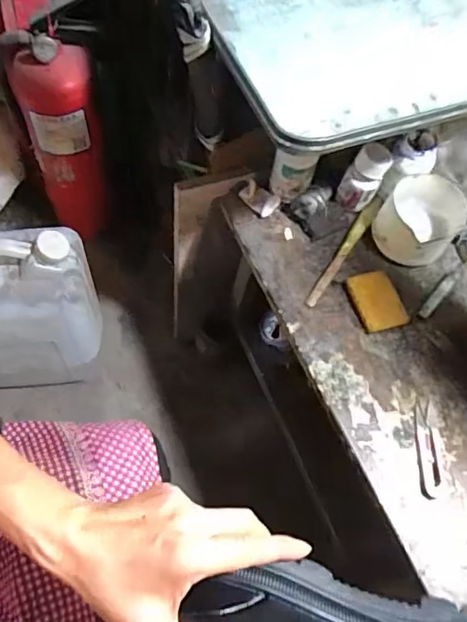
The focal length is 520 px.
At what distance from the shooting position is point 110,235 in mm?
1117

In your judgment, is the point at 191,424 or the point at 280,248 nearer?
the point at 280,248

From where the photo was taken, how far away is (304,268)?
2.087ft

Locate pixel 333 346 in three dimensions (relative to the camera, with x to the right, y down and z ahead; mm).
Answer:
(109, 41, 593)

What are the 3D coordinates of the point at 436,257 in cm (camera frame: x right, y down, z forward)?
(24.2, -6.4, 65.7)

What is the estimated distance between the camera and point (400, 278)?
2.106 feet

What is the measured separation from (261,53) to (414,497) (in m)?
0.463

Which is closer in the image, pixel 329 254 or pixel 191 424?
pixel 329 254

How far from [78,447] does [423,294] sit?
429 millimetres

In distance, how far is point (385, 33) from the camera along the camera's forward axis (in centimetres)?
56.6

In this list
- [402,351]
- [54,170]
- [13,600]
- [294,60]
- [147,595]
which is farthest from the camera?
[54,170]

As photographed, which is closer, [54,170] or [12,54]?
[12,54]

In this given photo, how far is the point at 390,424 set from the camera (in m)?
0.556

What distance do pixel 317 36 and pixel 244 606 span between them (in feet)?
1.689

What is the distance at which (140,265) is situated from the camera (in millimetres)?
1087

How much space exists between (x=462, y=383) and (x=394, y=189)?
0.240m

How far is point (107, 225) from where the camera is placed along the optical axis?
111.1 centimetres

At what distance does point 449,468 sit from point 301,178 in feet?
1.171

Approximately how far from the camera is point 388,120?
492mm

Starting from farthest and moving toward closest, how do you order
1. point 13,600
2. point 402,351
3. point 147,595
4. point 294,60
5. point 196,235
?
point 196,235 > point 402,351 > point 294,60 > point 13,600 > point 147,595

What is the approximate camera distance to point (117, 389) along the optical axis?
923 mm

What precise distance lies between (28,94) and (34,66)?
4.3 cm

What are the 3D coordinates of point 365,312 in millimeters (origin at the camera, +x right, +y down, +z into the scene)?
(149, 2, 616)
